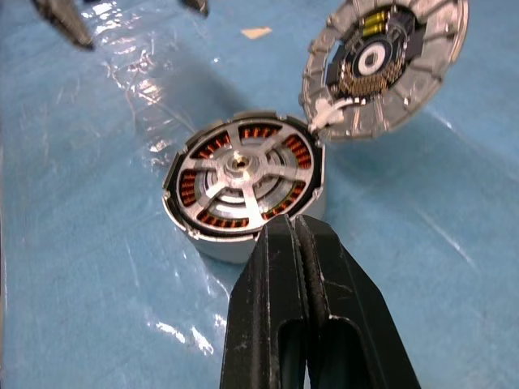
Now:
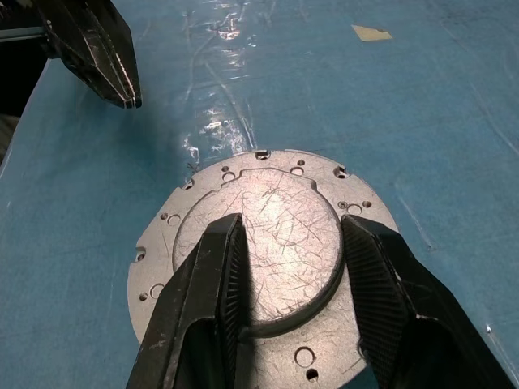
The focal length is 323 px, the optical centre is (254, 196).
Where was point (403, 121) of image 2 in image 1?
[297, 83]
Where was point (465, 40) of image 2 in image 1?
[323, 16]
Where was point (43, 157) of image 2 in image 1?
[36, 202]
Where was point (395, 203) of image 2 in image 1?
hidden
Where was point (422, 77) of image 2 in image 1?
[302, 50]
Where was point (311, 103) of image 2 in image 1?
[229, 93]
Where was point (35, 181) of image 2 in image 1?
[38, 220]
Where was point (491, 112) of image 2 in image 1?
hidden
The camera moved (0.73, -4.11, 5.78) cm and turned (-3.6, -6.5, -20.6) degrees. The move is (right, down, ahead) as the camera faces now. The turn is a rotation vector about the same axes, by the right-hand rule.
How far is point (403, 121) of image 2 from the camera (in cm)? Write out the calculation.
Match in image 1: (297, 83)
Lens distortion: small
Without the rotation = (297, 83) rotated by (3.6, 6.5, 20.6) degrees = (379, 87)
Parallax in y = 87 − 121 = -34 px
Pixels from centre = 87 − 196 = -109 px
Depth = (focal length × move down − pixels from centre × move ahead) / parallax = (323 × (-4.11) − (-109) × 5.78) / (-34) = (-1327.53 − (-630.02)) / (-34) = -697.51 / (-34) = 20.5 cm
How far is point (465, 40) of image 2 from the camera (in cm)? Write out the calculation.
Match in image 1: (323, 16)
Lens distortion: small
Without the rotation = (323, 16) rotated by (3.6, 6.5, 20.6) degrees = (433, 26)
Parallax in x = 433 − 465 = -32 px
Pixels from centre = 433 − 254 = 179 px
Depth = (focal length × move right − pixels from centre × move ahead) / parallax = (323 × 0.73 − 179 × 5.78) / (-32) = (235.79 − 1034.62) / (-32) = -798.83 / (-32) = 25.0 cm
